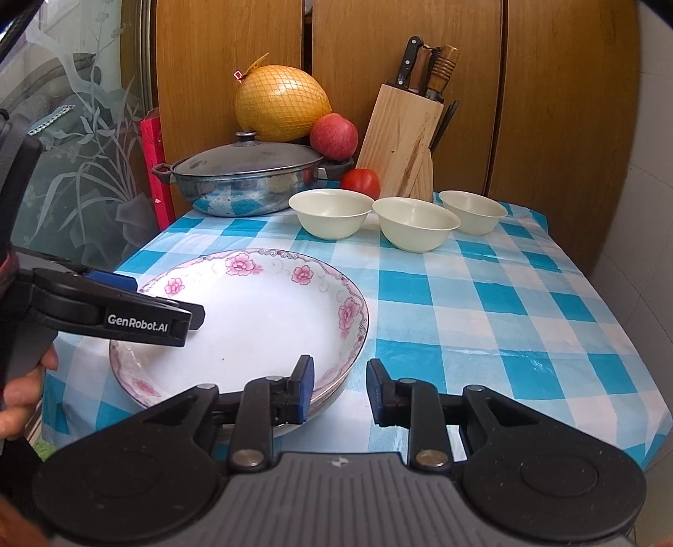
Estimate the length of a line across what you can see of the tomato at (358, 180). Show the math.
True size: about 6.5 cm
Edges: (343, 175), (380, 187)
Size in the image = sqrt((380 - 343)^2 + (187 - 175)^2) = 39 px
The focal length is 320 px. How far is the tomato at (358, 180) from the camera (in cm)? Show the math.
Distance = focal length * true size / size in the image = 320 * 6.5 / 39 = 53.3 cm
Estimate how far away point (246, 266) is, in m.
0.245
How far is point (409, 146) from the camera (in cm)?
49.0
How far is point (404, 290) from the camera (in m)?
0.325
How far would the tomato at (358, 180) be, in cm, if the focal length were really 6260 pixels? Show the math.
Distance = focal length * true size / size in the image = 6260 * 6.5 / 39 = 1043.3 cm
